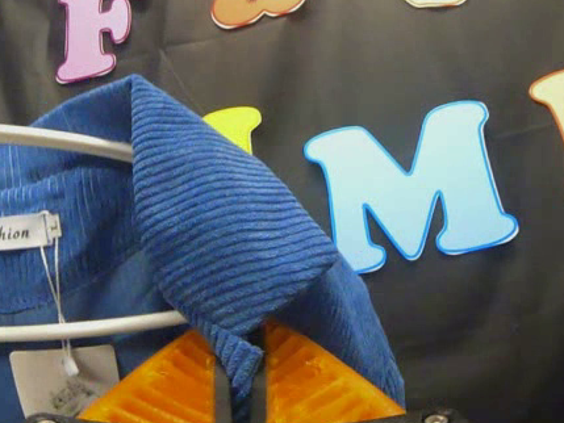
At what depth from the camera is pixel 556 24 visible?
27.48 inches

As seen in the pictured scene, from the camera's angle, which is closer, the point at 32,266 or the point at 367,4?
the point at 32,266

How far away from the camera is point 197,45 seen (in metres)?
0.864

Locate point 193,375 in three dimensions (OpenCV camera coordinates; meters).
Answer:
(-0.023, 0.053, 0.108)

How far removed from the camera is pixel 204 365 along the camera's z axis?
0.371 feet

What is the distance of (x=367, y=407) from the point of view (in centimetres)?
9.2

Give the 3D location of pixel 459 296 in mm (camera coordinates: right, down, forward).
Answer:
(328, 192, 726)

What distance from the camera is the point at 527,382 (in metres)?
0.682

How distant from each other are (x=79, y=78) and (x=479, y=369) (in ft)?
3.773

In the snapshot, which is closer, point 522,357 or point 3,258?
point 3,258

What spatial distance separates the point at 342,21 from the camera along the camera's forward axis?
804mm

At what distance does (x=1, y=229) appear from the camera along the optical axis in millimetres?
151

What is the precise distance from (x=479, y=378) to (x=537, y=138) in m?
0.535

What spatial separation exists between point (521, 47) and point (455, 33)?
151 millimetres

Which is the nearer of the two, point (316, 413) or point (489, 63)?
point (316, 413)

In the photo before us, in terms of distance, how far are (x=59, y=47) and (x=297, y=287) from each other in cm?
108.8

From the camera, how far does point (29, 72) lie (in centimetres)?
90.1
